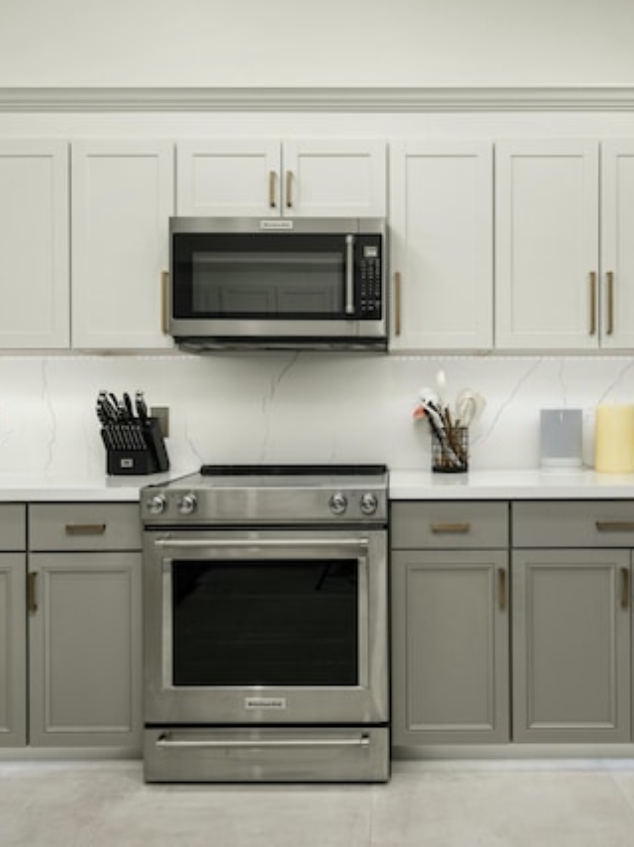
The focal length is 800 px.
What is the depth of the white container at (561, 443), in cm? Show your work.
Opposite edges: (561, 408), (561, 470)
Physical size ≈ 24.4 cm
Size in the image = 470 − 408 = 62 px
Distance = focal length × physical size / size in the image = 800 × 24.4 / 62 = 314.8 cm
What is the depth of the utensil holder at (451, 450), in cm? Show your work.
Opposite edges: (450, 427), (450, 473)
Physical size ≈ 17.7 cm
Size in the image = 473 − 427 = 46 px
Distance = focal length × physical size / size in the image = 800 × 17.7 / 46 = 307.8 cm
